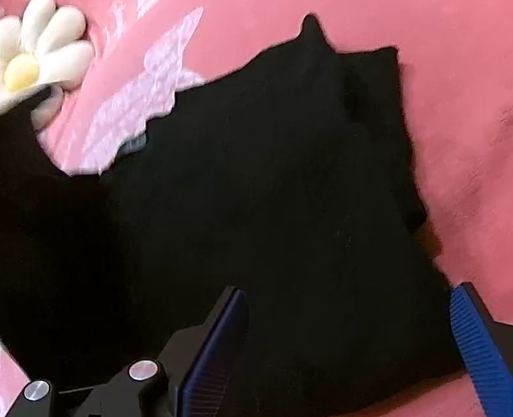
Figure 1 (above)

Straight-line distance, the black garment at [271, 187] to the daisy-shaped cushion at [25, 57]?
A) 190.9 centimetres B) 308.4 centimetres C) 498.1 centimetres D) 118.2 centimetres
D)
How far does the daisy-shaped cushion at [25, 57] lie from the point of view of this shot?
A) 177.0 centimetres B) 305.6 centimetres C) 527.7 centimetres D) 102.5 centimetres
D)
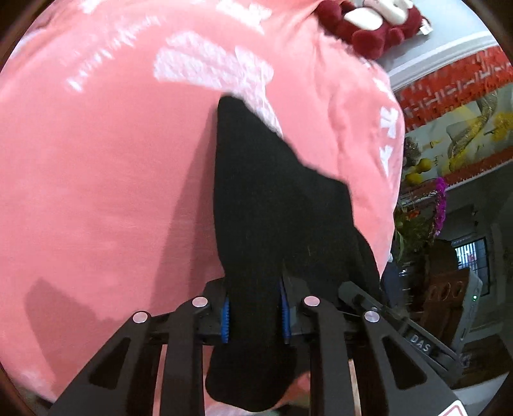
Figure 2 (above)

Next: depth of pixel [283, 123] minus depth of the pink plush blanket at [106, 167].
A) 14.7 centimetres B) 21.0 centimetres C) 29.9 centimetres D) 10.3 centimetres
B)
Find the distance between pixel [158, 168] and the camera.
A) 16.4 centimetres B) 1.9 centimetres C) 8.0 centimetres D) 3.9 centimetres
A)
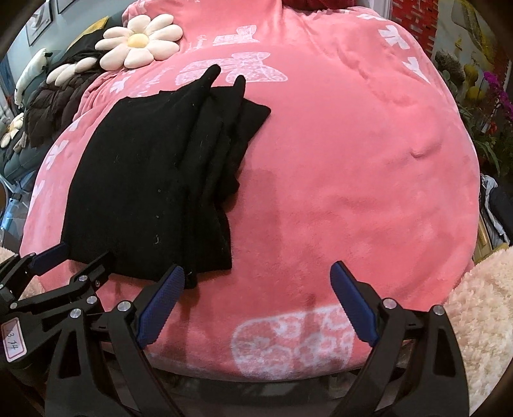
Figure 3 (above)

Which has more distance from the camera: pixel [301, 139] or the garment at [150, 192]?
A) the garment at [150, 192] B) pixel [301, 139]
B)
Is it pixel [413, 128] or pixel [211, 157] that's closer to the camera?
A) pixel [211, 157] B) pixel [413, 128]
A)
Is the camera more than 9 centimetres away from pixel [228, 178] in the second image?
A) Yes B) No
A)
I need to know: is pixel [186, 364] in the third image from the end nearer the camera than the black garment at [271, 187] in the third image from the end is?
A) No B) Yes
B)
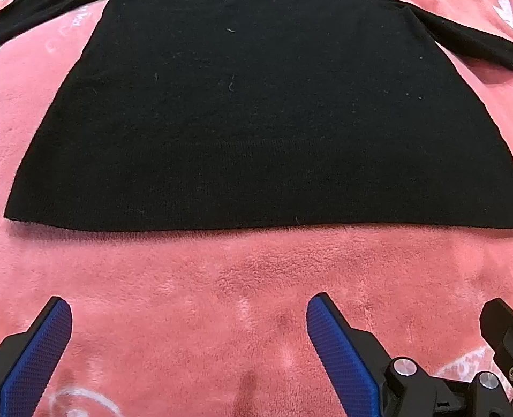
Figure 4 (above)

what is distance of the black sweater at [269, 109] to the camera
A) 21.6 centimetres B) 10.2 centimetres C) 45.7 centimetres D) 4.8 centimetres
A)
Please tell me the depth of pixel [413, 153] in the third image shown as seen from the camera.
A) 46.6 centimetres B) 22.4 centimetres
B)
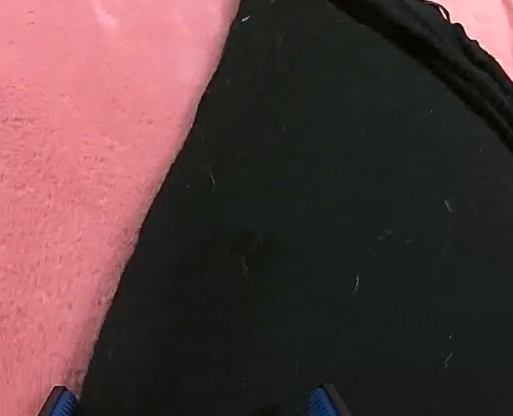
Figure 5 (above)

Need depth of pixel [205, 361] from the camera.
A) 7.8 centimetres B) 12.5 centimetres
B)
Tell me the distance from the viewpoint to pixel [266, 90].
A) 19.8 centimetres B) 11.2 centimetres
A)
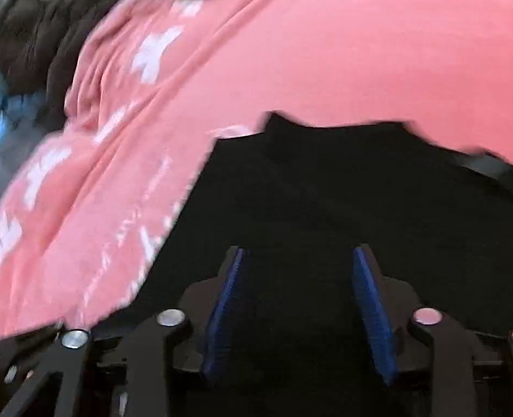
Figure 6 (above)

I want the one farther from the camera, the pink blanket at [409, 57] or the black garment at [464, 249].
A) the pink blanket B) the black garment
A)
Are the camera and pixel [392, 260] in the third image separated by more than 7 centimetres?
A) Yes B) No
A)
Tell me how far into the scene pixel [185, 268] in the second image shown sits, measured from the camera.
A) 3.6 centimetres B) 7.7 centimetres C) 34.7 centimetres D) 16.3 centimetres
D)
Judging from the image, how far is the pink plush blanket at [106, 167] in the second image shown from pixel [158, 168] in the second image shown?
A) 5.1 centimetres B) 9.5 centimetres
A)
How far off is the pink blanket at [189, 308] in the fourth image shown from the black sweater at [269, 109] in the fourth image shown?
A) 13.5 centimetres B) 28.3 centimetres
A)
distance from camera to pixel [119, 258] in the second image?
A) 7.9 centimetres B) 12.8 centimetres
B)
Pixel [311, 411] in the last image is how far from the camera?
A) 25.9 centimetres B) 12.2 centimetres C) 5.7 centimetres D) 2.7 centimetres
B)
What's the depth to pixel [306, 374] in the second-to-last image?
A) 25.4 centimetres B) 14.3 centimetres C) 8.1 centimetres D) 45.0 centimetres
B)
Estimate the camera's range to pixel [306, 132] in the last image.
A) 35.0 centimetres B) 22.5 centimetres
B)
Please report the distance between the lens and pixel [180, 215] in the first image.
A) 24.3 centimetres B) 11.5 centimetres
A)
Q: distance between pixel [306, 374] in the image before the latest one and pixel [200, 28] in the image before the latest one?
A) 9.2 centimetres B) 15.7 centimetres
B)
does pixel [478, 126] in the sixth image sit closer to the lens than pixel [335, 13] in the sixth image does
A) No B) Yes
B)
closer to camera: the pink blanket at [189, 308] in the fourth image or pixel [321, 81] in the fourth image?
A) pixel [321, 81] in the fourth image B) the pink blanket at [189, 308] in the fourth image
B)
